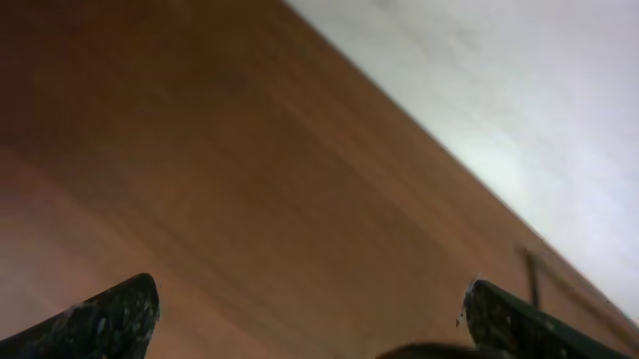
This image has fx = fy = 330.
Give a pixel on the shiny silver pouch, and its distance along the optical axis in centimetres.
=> I can't tell, because I don't see any shiny silver pouch.
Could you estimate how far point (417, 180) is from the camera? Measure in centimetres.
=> Around 55 centimetres.
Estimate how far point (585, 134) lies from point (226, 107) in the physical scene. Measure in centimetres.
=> Around 48 centimetres.
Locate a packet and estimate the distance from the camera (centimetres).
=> I don't see a packet.
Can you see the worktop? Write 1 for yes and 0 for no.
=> 1
